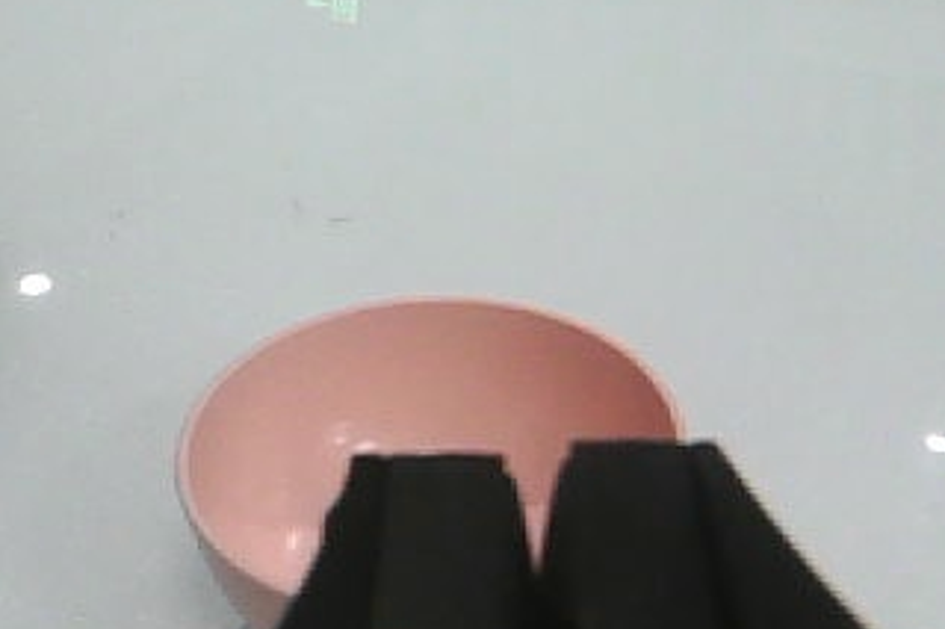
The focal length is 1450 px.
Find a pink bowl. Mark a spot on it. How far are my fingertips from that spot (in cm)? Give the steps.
Where the fingertips would meet: pixel (539, 560), depth ≈ 11.7 cm
Pink bowl: pixel (414, 373), depth ≈ 44.1 cm
Ahead = object depth - fingertip depth = 44.1 - 11.7 = 32.4 cm
Right of the fingertips ≈ -2.9 cm
Down from the fingertips ≈ 3.3 cm
Total distance = √(ahead² + right² + down²) = √(32.4² + (-2.9)² + 3.3²) = 32.7 cm
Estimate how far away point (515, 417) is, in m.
0.439
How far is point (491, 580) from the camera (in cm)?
9.2
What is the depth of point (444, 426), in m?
0.438
